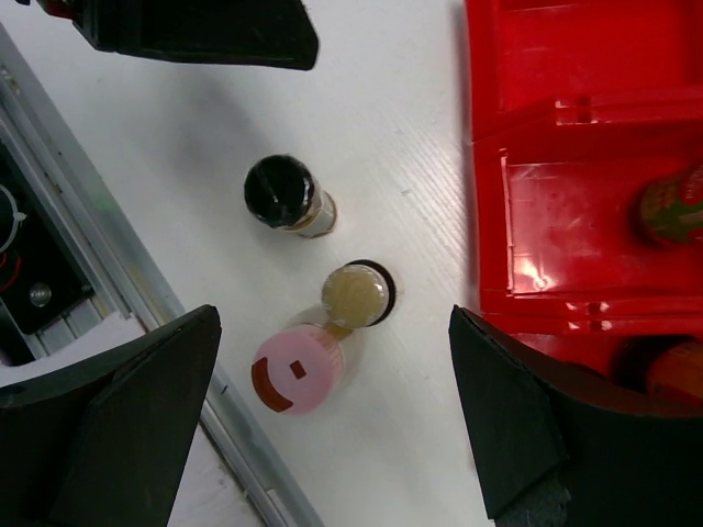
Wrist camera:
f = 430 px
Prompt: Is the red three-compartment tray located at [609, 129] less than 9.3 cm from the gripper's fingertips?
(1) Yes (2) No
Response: (2)

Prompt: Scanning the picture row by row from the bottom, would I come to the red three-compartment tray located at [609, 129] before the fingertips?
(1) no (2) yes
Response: (1)

